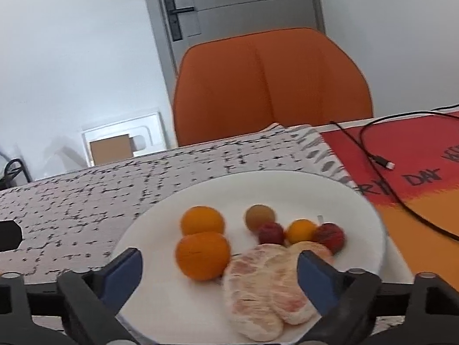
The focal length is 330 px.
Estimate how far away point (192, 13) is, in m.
1.506
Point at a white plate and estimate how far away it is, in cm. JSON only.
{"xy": [170, 308], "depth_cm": 22.0}
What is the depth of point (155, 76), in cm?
164.2
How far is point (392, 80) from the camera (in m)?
1.048
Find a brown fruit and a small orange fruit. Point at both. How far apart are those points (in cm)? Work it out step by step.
Brown fruit: pixel (258, 215), depth ≈ 27.7 cm
Small orange fruit: pixel (302, 229), depth ≈ 24.6 cm
Gap across the image ≈ 3.2 cm
Depth gap = 27.7 - 24.6 = 3.1 cm
Straight-line distance = √(gap across the image² + depth gap²) = √(3.2² + 3.1²) = 4.5 cm
